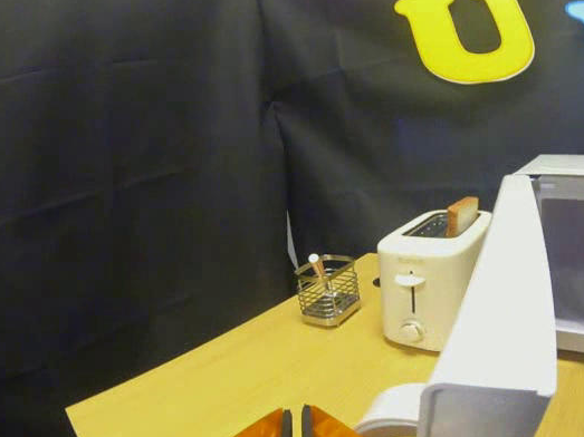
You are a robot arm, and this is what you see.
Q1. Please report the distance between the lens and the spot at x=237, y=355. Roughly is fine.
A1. About 52 cm from the camera.

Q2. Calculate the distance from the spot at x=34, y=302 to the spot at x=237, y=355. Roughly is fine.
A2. I get 45 cm.

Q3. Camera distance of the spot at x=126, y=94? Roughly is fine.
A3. Maybe 73 cm.

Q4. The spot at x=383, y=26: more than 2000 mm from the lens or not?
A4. No

